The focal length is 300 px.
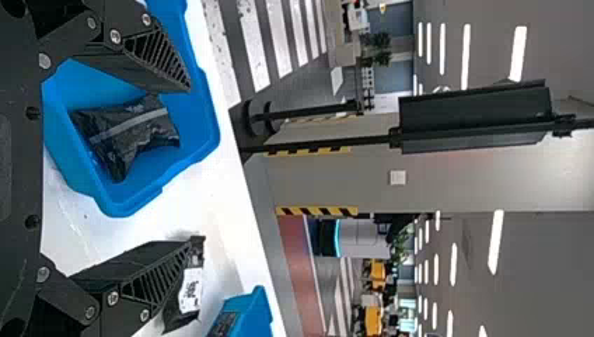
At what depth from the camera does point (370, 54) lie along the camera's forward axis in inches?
478.09

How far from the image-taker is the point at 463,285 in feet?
21.931

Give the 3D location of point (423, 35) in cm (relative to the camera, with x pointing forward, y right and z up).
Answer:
(957.0, 401.5, 417.8)

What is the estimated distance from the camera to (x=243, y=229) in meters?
0.717

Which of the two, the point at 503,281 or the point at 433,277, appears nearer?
the point at 503,281

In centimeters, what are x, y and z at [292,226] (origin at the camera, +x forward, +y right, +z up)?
(352.5, -6.1, -68.9)

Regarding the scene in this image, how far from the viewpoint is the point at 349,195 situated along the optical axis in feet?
8.927

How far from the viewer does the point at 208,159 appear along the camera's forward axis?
59.1 centimetres

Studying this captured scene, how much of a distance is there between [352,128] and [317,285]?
2.732 metres

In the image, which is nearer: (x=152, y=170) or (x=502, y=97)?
(x=152, y=170)

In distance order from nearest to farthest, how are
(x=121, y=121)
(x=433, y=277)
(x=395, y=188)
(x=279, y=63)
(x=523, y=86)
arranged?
(x=121, y=121)
(x=523, y=86)
(x=395, y=188)
(x=279, y=63)
(x=433, y=277)

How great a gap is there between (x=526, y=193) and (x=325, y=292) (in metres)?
3.526

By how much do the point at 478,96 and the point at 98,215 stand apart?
174.5 centimetres

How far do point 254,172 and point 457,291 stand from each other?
269.12 inches

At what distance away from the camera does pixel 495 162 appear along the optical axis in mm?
2304

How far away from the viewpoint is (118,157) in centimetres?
35.0

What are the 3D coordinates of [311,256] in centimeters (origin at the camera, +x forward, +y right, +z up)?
(427.5, 20.2, -125.3)

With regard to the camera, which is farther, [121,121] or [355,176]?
[355,176]

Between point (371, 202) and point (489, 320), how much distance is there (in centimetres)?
423.7

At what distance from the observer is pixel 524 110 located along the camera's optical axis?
1501 millimetres

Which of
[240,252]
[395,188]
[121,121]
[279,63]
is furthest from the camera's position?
[279,63]

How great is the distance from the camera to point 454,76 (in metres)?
6.560

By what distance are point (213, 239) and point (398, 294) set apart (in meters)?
12.223
